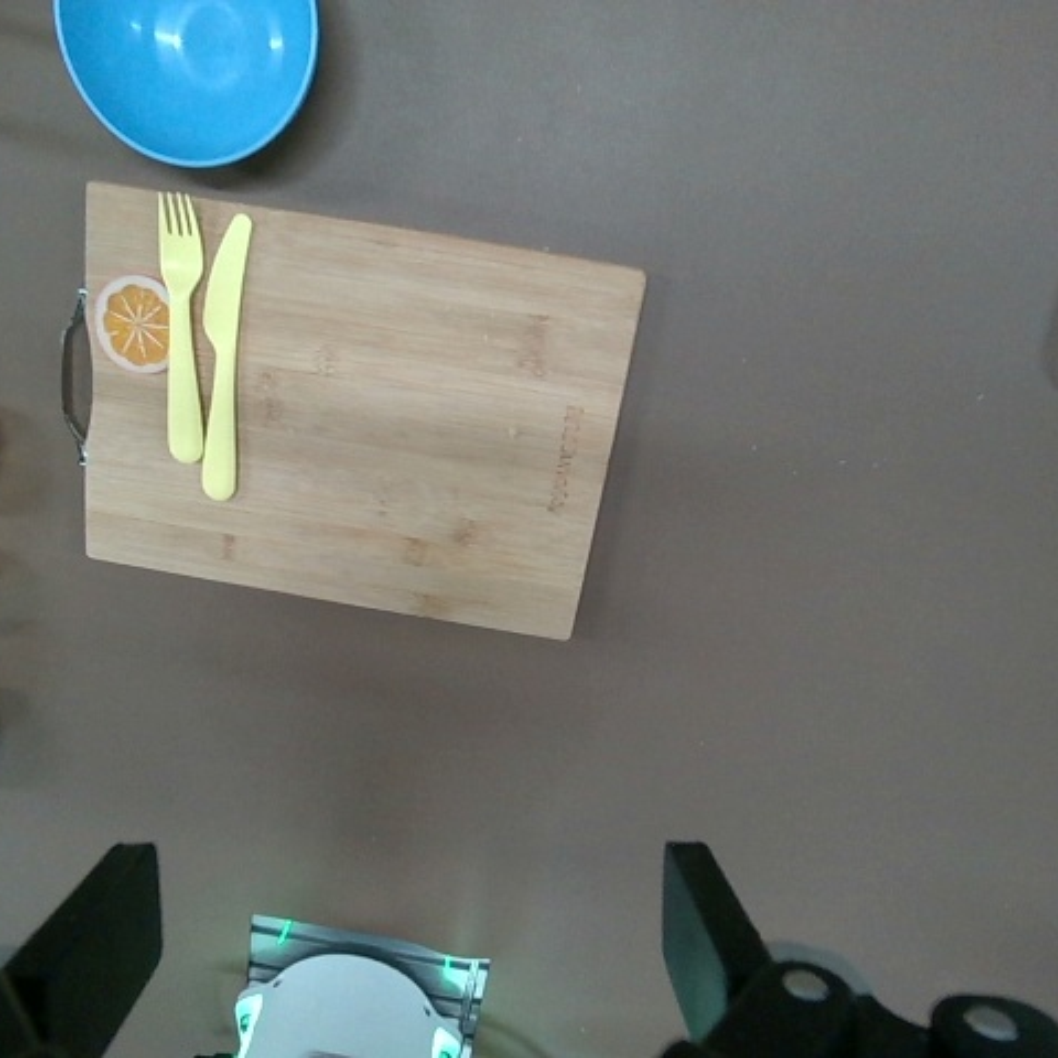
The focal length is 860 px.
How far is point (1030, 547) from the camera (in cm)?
53.3
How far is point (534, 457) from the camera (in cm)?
52.6
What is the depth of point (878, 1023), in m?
0.10
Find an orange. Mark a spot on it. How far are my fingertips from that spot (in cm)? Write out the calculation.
Where the fingertips would meet: pixel (413, 861), depth ~ 16.4 cm
Orange: pixel (131, 314), depth ~ 51.1 cm
Ahead = object depth - fingertip depth = 51.1 - 16.4 = 34.7 cm
Right of the fingertips ~ -19.2 cm
Down from the fingertips ~ -19.7 cm
Straight-line distance = sqrt(ahead**2 + right**2 + down**2) = sqrt(34.7**2 + (-19.2)**2 + (-19.7)**2) = 44.3 cm
